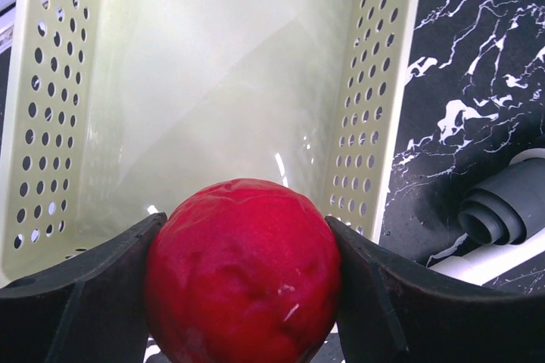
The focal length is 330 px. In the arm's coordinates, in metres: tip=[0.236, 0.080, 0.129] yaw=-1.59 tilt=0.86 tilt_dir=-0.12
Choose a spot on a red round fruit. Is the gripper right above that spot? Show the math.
Red round fruit: at (244, 277)
Going straight down, the gripper lands at: (243, 223)
Error right in the picture ≈ -0.006 m
Error up in the picture ≈ -0.006 m
Picture right, in the arm's axes = (cos(yaw), sin(yaw)) = (cos(-1.59), sin(-1.59)) = (-0.019, -1.000)
Picture up, in the arm's axes = (-sin(yaw), cos(yaw)) = (1.000, -0.019)
Move = error right × picture right + error up × picture up = -0.006 × (-0.019, -1.000) + (-0.006) × (1.000, -0.019) = (-0.006, 0.006) m
Target = tip + move = (0.236, 0.080) + (-0.006, 0.006) = (0.230, 0.086) m
Distance to move = √((-0.006)² + 0.006²) = 0.008 m
Lined up (within 0.02 m)? 0.008 < 0.02, so yes
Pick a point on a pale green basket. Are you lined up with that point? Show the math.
Pale green basket: at (177, 94)
Going straight down, the gripper lands at: (243, 223)
Error right in the picture ≈ -0.040 m
Error up in the picture ≈ 0.083 m
Picture right, in the arm's axes = (cos(yaw), sin(yaw)) = (cos(-1.59), sin(-1.59)) = (-0.019, -1.000)
Picture up, in the arm's axes = (-sin(yaw), cos(yaw)) = (1.000, -0.019)
Move = error right × picture right + error up × picture up = -0.040 × (-0.019, -1.000) + 0.083 × (1.000, -0.019) = (0.084, 0.038) m
Target = tip + move = (0.236, 0.080) + (0.084, 0.038) = (0.320, 0.118) m
Distance to move = √(0.084² + 0.038²) = 0.092 m
Lined up (within 0.02 m)? 0.092 ≥ 0.02, so no
